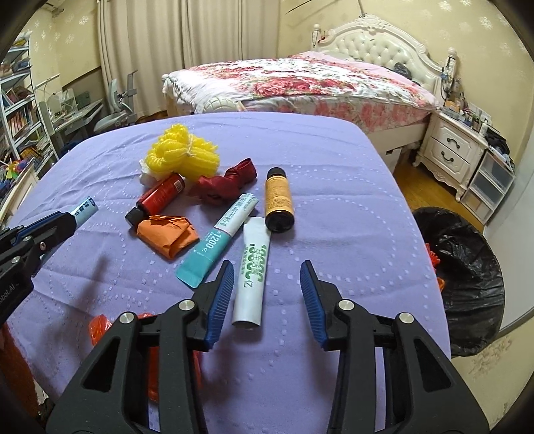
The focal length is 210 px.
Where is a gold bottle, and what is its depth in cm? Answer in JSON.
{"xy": [278, 200], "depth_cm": 16.4}
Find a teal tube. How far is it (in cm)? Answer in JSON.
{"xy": [217, 237], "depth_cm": 15.5}
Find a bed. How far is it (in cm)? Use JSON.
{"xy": [300, 83], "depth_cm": 61.1}
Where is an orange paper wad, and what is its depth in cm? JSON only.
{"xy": [168, 235], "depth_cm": 15.0}
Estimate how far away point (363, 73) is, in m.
1.214
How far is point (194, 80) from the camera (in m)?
0.702
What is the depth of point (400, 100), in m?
0.818
